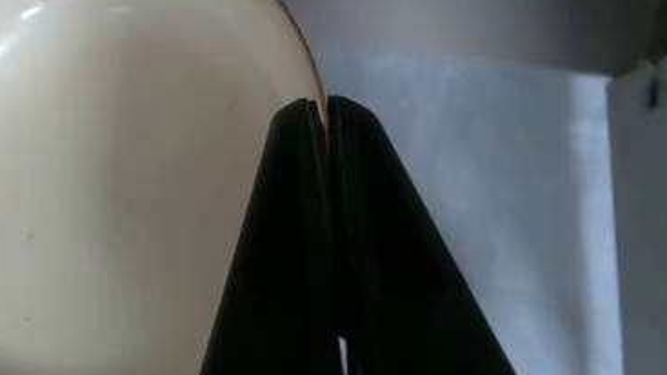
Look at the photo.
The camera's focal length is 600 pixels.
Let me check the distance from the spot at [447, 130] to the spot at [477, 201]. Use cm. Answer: Around 9.6 cm.
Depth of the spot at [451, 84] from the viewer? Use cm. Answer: 76.5 cm, roughly.
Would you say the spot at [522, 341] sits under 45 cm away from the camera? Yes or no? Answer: no
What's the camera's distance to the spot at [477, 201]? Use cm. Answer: Maybe 77.0 cm.
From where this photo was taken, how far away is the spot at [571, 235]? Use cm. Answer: I'd say 75.7 cm.
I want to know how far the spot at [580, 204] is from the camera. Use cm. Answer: Depth: 75.3 cm.
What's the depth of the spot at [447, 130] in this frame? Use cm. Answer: Approximately 77.0 cm.
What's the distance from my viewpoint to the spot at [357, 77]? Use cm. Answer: Close to 77.6 cm.
